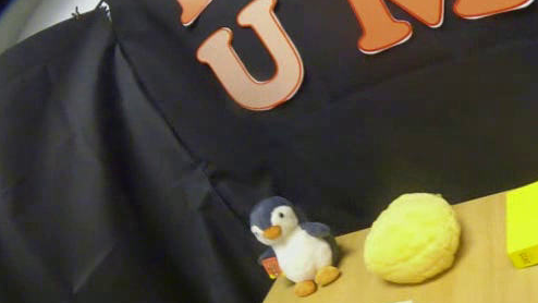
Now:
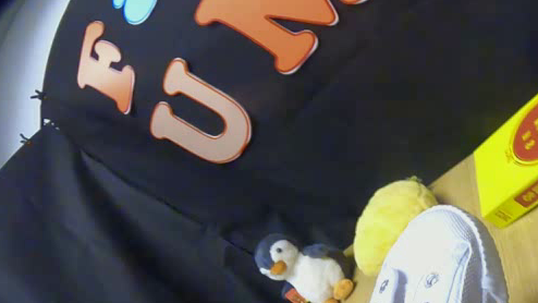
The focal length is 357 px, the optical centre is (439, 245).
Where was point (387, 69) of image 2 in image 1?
[459, 87]
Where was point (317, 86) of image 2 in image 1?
[383, 76]
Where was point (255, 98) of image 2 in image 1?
[319, 63]
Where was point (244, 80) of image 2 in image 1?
[320, 41]
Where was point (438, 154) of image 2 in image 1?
[460, 180]
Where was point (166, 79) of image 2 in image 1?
[246, 8]
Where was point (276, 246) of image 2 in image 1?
[279, 210]
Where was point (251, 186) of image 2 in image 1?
[261, 142]
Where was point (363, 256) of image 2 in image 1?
[374, 251]
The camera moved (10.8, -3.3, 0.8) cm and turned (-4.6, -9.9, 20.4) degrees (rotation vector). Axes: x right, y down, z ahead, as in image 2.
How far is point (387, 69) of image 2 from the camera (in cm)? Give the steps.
Match in image 1: (459, 87)
Lens distortion: too large to triangulate
Estimated depth ≈ 59.8 cm
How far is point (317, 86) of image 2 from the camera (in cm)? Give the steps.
Match in image 1: (383, 76)
Lens distortion: too large to triangulate
Estimated depth ≈ 63.1 cm
